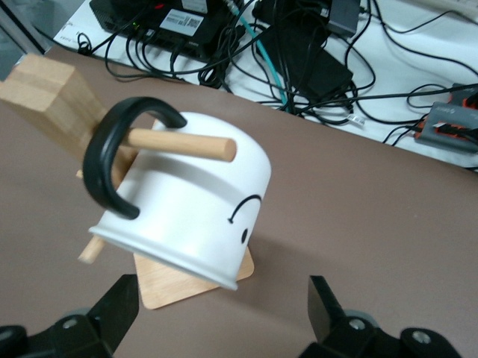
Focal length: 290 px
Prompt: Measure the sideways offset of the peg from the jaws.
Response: Looks like 15 mm to the left.

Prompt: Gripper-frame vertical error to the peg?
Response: The peg is 82 mm up.

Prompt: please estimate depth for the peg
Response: Roughly 120 mm.

